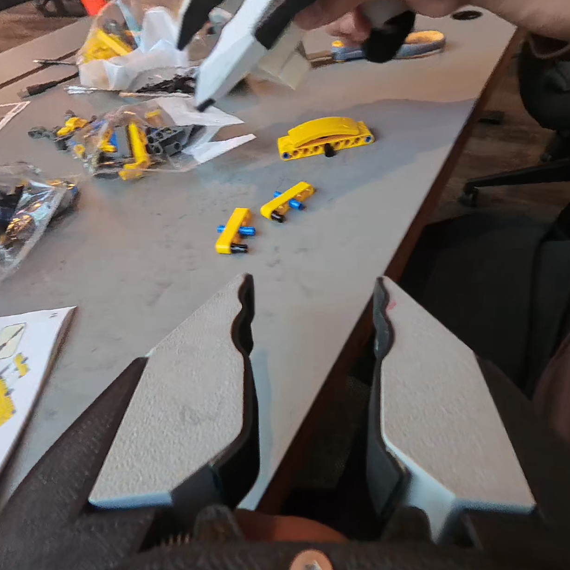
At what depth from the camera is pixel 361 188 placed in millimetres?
253

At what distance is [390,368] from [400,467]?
0.026 metres

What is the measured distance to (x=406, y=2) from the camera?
246mm

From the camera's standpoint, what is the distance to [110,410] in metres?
0.080

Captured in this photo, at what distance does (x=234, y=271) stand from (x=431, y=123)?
20.5cm

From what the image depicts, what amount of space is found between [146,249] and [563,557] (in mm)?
245

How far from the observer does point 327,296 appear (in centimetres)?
19.3

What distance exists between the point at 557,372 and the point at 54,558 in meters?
0.258

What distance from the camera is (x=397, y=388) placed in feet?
0.264

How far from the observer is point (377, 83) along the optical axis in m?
0.367

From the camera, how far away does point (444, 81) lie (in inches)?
13.54

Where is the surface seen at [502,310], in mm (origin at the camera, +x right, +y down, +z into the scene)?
(168, 21, 271)

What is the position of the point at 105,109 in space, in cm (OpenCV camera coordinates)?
(-18.6, -18.2, 43.2)

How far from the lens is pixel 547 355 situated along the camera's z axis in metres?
0.238
